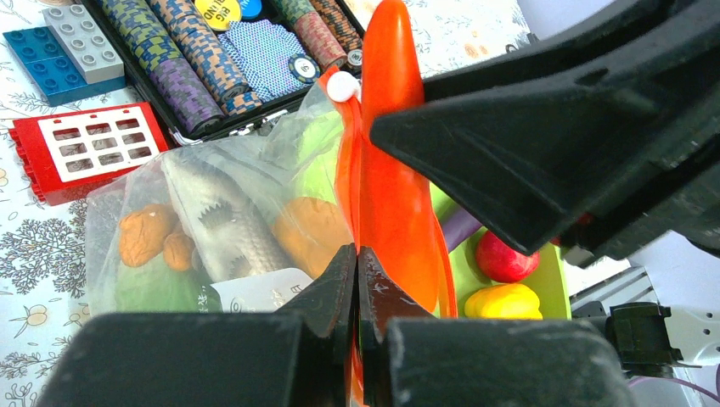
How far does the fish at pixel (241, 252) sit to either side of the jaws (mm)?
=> 69 mm left.
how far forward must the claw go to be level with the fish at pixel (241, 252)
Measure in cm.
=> About 3.7 cm.
